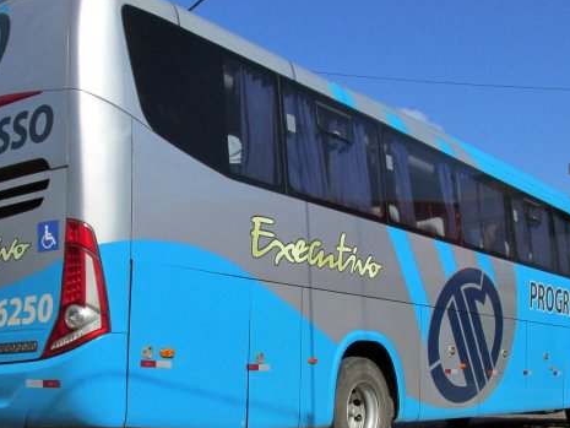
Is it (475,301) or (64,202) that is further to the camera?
(475,301)

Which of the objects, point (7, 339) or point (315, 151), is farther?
point (315, 151)

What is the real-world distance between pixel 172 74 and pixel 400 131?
3760 millimetres

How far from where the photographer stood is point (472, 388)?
10.2 meters

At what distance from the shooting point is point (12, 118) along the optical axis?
632 centimetres

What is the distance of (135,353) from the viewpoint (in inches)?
228

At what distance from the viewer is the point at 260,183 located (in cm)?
720

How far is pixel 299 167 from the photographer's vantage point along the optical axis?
774cm

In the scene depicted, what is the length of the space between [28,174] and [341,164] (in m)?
3.34

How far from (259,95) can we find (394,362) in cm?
325

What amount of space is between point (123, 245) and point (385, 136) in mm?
4226

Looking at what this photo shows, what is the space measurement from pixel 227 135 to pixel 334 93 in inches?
78.8

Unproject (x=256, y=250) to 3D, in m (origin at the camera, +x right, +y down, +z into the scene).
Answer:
(-0.24, 0.32, 7.02)

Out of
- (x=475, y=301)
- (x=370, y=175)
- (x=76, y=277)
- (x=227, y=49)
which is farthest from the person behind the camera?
(x=475, y=301)

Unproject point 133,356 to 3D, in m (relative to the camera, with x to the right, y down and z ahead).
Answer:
(-1.08, 1.01, 5.77)

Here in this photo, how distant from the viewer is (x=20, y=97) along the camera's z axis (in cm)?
632

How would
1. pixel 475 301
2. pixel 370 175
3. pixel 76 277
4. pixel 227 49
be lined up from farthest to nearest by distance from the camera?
pixel 475 301
pixel 370 175
pixel 227 49
pixel 76 277

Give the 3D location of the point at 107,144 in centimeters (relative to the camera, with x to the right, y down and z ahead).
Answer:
(-128, -50, 589)

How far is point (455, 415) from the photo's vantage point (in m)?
9.77

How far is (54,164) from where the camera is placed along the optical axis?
594 cm

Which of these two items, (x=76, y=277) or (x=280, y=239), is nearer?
(x=76, y=277)

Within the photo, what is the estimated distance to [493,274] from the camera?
36.1ft

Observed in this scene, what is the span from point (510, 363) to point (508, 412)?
2.21 feet
